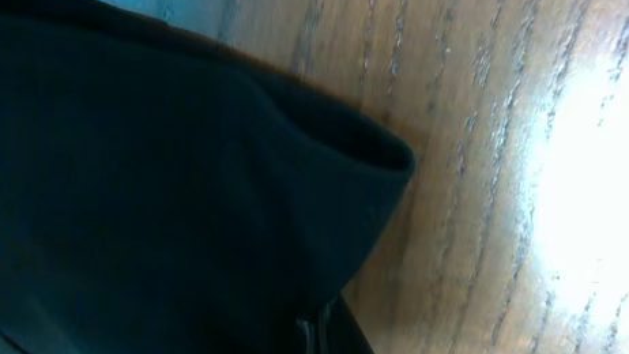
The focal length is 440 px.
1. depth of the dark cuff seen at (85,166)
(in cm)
Estimated at 9.2 cm.
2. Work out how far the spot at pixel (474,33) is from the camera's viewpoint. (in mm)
Somewhere near 70 mm.
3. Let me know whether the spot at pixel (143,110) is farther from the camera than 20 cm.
No
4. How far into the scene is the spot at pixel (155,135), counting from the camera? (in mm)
Maybe 87 mm.
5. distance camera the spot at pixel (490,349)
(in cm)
Roughly 9.1 cm from the viewpoint.
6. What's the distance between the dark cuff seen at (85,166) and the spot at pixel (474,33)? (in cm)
8.0 cm
